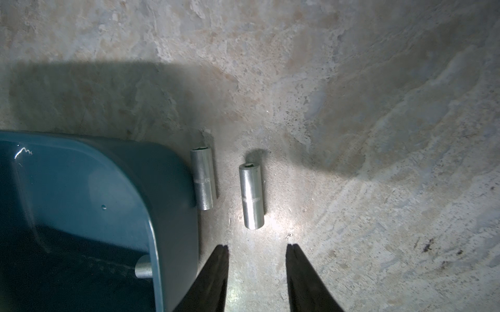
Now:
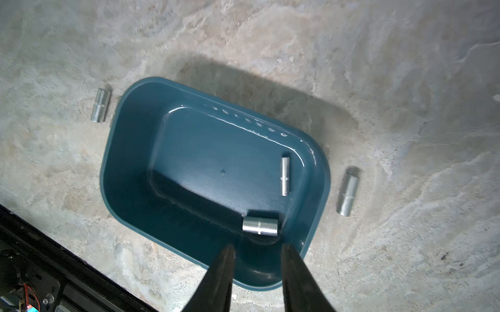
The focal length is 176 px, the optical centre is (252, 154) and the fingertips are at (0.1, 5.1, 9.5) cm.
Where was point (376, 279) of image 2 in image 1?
[334, 297]
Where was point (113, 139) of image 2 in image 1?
out of view
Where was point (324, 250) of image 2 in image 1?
[253, 272]
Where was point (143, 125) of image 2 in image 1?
out of view
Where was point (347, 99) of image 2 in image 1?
[209, 47]
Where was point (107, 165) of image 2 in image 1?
out of view
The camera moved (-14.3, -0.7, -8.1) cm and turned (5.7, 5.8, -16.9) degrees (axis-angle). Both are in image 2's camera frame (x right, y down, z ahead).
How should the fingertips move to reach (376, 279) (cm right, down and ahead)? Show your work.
In image 1: (334, 297)
Lens distortion: small
Corrected for the turn = (334, 297) rotated by (-5.7, -5.8, 16.9) degrees = (270, 340)
Parallax in x = 270 - 376 = -106 px
Pixels from centre = 270 - 252 = 18 px
Depth = (focal length × move right - pixels from centre × move ahead) / parallax = (176 × (-14.3) - 18 × (-8.1)) / (-106) = (-2516.8 - (-145.8)) / (-106) = -2371 / (-106) = 22.4 cm
Right of the camera ≈ 15.8 cm
Down from the camera ≈ 15.0 cm
Offset = (right, down, depth) - fingertips = (15.8, 15.0, 22.4) - (0.1, 5.1, 9.5) = (15.7, 9.9, 12.9) cm
Would the fingertips close on that exact spot? no
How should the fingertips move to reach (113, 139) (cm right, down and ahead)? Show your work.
In image 1: out of view, so can't triangulate
Estimated depth ≈ 20.6 cm
Right of the camera ≈ -16.4 cm
Down from the camera ≈ -1.6 cm
Offset = (right, down, depth) - fingertips = (-16.4, -1.6, 20.6) - (0.1, 5.1, 9.5) = (-16.5, -6.7, 11.1) cm
Would the fingertips close on that exact spot? no
